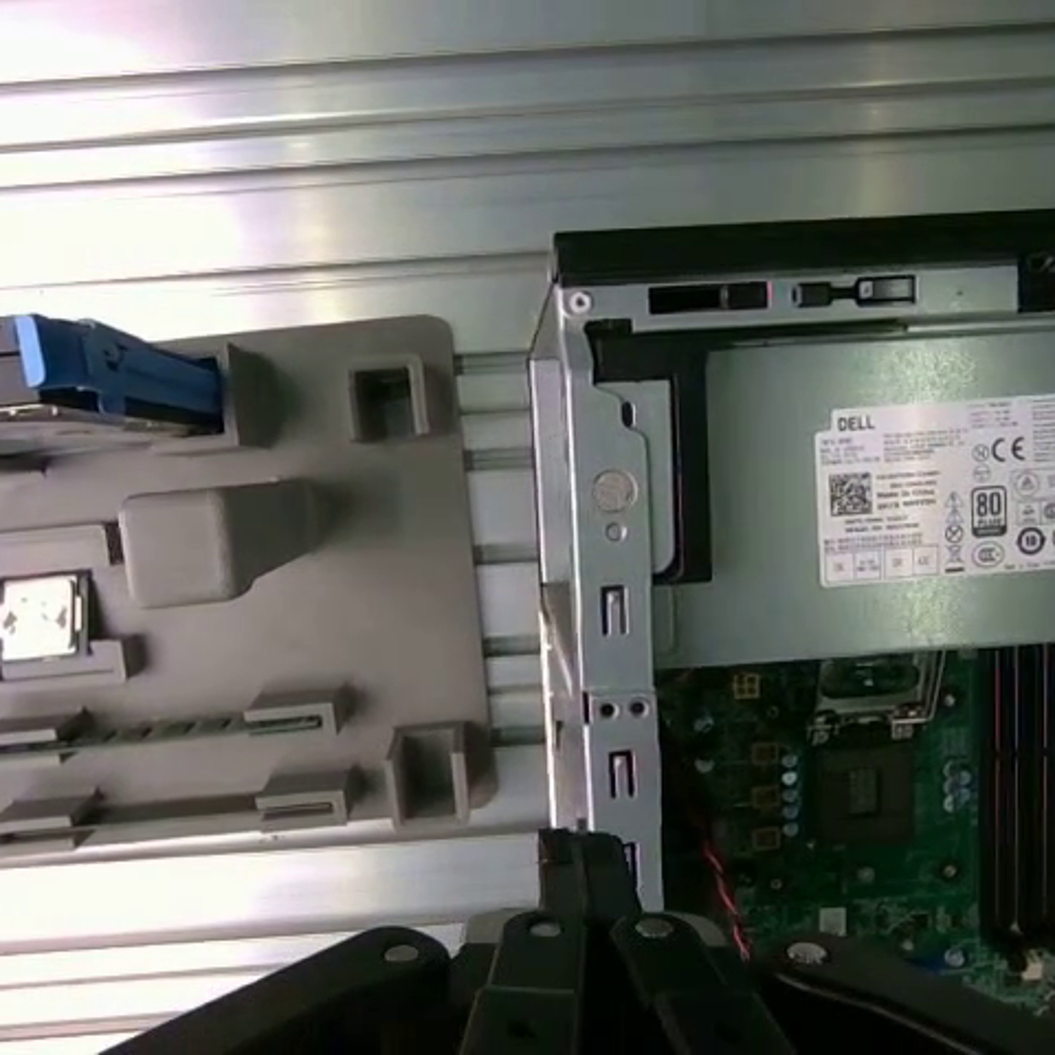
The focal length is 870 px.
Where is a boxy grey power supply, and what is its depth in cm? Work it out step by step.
Position in the image: (917, 497)
Edges: (915, 324), (937, 647)
Span in pixels = √((937 - 915)² + (647 - 324)²) = 324 px
Real span ≈ 7.8 cm
Distance = focal length × real span / span in pixels = 870 × 7.8 / 324 = 20.9 cm
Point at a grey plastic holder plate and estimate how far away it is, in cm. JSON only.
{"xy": [260, 660], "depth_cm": 36.2}
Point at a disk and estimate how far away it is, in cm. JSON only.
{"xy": [27, 374], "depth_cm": 19.5}
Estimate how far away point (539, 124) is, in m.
0.350
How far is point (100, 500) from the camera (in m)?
0.353
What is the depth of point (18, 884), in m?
0.378
